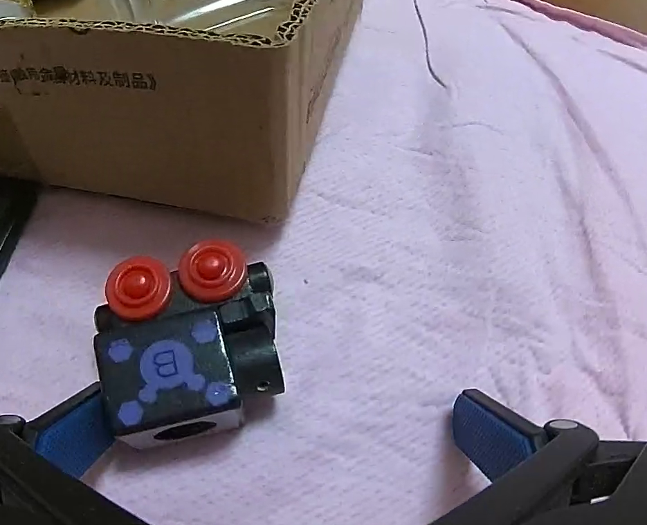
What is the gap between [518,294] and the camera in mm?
175

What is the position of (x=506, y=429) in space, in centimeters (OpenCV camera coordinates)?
(4.1, 3.7, 10.6)

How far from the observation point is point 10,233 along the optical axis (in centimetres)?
16.7

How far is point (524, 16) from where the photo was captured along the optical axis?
0.283m

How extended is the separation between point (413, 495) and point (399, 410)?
0.027m

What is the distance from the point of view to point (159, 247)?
176 mm

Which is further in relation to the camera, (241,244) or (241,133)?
(241,244)

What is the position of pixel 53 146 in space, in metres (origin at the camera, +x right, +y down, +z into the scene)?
(-0.094, -0.041, 0.159)

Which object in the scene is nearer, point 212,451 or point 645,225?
point 212,451

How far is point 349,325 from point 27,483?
0.116 metres

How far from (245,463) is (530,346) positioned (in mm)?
100

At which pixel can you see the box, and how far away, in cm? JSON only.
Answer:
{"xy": [140, 102], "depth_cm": 13.6}

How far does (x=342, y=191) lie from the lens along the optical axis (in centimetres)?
19.6

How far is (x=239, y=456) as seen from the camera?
14.0cm

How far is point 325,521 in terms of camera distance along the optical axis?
0.432 ft

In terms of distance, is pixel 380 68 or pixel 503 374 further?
pixel 380 68

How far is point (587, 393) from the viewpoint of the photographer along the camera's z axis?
15.5 cm

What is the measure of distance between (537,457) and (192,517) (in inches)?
3.81
